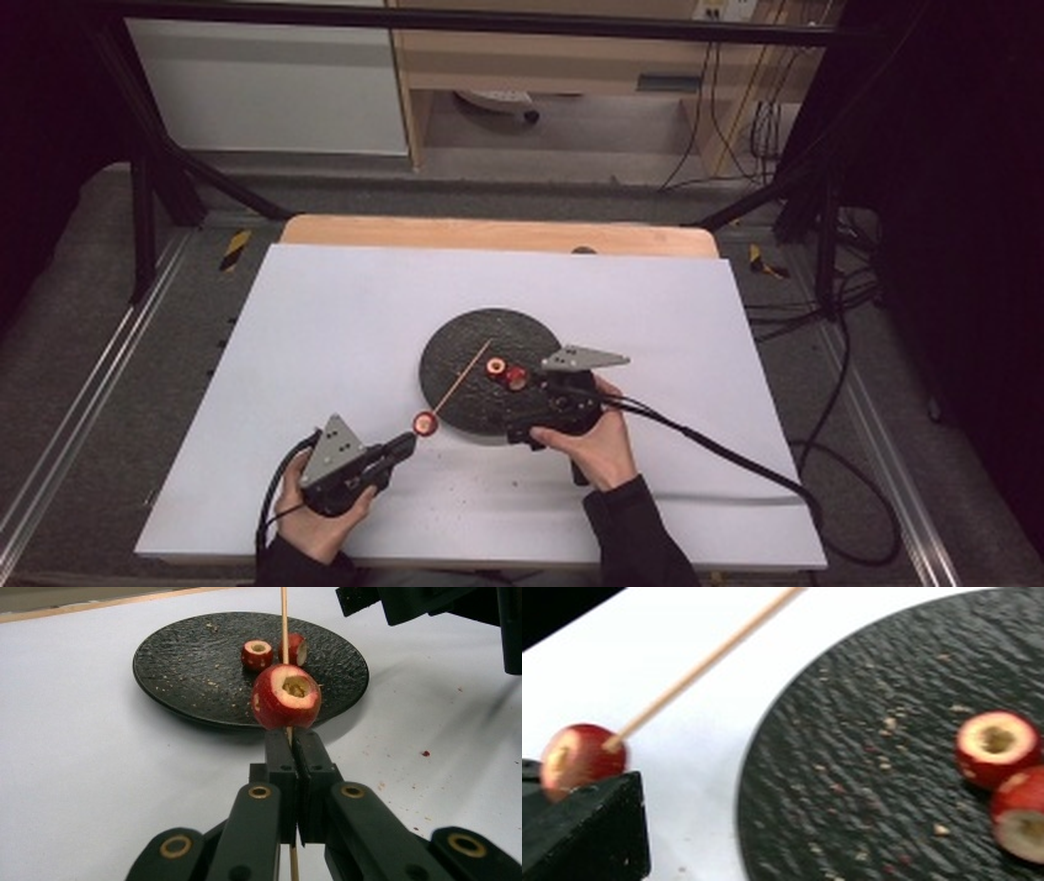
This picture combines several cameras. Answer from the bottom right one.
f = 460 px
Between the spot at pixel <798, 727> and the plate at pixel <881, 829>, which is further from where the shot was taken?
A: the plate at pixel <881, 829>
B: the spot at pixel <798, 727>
B

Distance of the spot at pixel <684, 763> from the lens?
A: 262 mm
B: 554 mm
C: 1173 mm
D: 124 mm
A

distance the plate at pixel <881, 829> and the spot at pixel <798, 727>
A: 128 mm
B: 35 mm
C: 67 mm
C

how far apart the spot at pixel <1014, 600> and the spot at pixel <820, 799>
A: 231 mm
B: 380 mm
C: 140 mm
C

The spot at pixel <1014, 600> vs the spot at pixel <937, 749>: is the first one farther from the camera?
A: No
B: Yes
B

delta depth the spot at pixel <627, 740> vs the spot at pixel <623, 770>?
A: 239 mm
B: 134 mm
B

